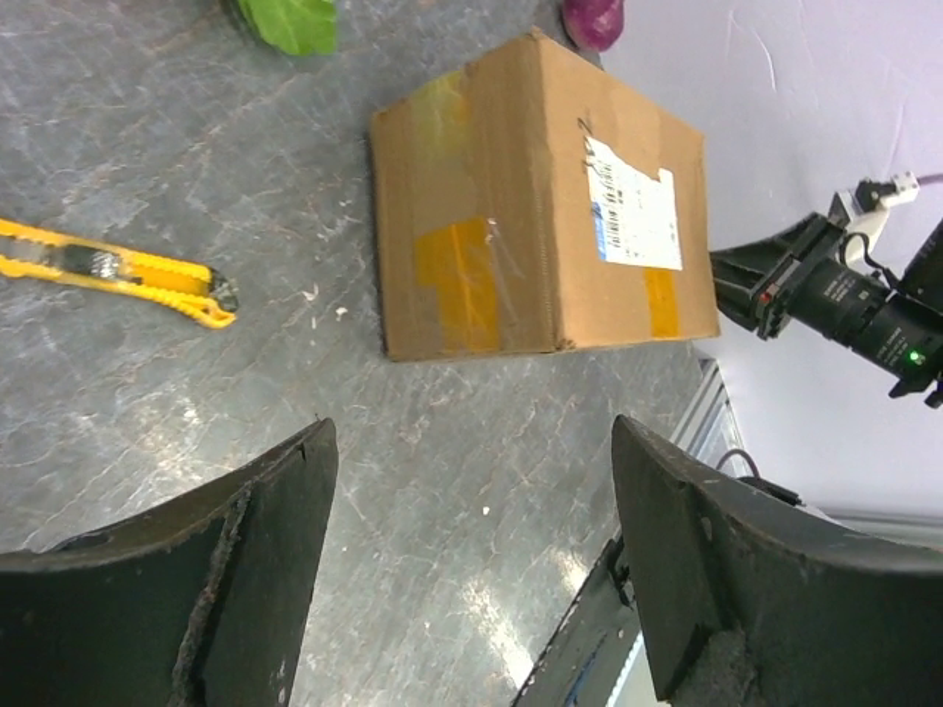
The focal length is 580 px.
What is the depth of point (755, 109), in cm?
67.3
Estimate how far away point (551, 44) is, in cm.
32.1
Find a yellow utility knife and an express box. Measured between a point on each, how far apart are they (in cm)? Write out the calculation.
Yellow utility knife: pixel (118, 270), depth ≈ 28.4 cm
Express box: pixel (538, 206), depth ≈ 31.7 cm
Offset in the image plane ≈ 21.5 cm
Depth offset = 31.7 - 28.4 = 3.3 cm
Distance = √(offset in the image plane² + depth offset²) = √(21.5² + 3.3²) = 21.8 cm
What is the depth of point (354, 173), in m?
0.407
